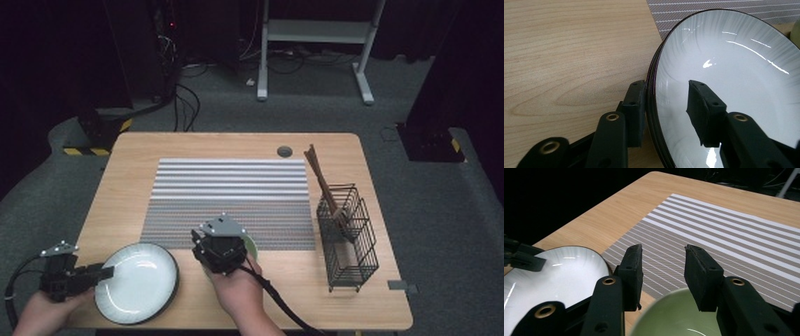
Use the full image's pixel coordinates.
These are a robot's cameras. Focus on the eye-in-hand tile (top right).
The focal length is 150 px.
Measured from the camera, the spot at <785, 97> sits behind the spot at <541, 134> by 57 mm.
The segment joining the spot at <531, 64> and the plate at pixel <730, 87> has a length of 191 mm.
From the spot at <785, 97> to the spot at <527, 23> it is 273 mm.
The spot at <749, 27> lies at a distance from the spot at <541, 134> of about 209 mm.
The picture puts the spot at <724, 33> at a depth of 155 mm.
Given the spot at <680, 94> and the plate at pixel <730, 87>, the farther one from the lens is the plate at pixel <730, 87>.
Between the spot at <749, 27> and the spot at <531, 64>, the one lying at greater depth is the spot at <749, 27>.
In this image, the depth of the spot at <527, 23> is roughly 135 mm.
